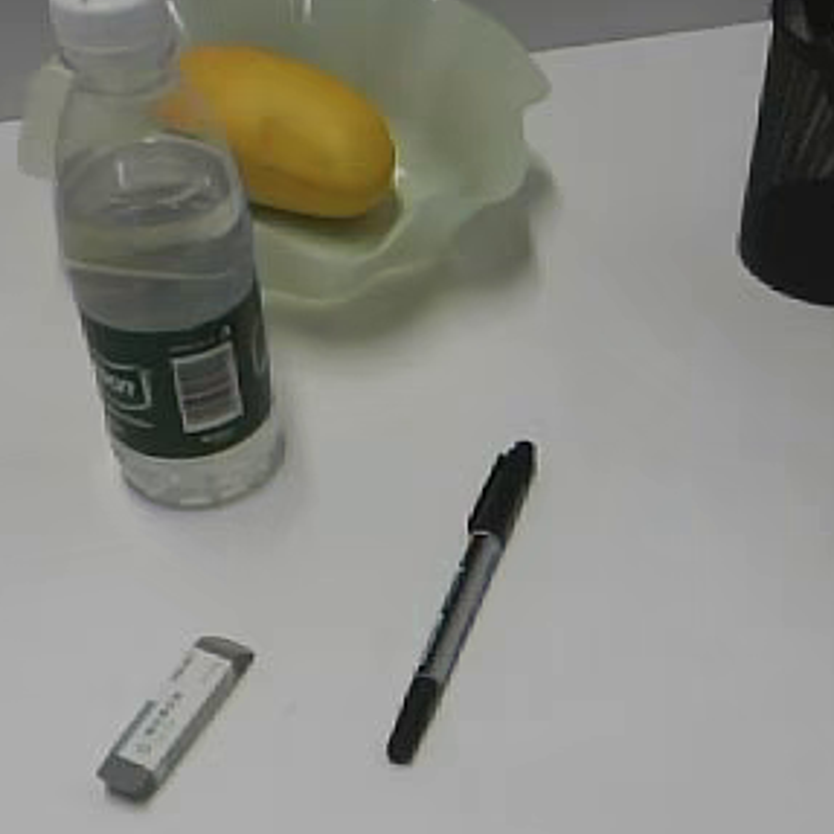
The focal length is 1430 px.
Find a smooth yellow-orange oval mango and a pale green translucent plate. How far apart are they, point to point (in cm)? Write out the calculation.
Smooth yellow-orange oval mango: at (312, 143), depth ≈ 57.1 cm
Pale green translucent plate: at (448, 77), depth ≈ 62.3 cm
Difference in the image plane ≈ 7.2 cm
Depth difference = 62.3 - 57.1 = 5.2 cm
Distance = √(difference in the image plane² + depth difference²) = √(7.2² + 5.2²) = 8.9 cm
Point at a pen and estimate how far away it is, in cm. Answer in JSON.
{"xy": [492, 515], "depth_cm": 47.8}
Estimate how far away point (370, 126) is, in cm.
58.1
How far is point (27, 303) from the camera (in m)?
0.582
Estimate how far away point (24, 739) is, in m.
0.434
